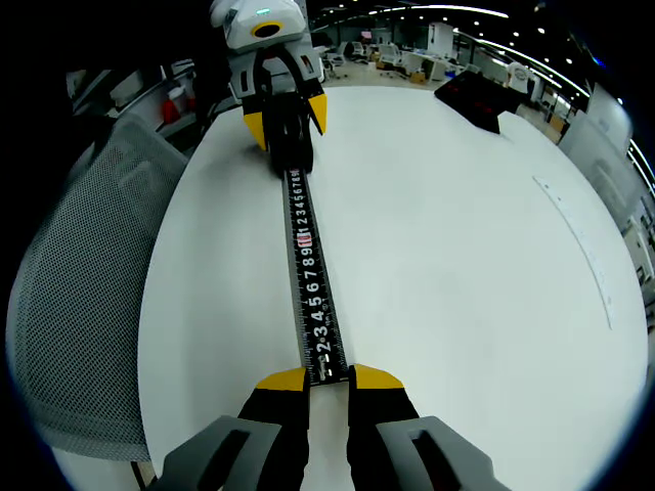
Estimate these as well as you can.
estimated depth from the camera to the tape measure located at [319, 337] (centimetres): 12
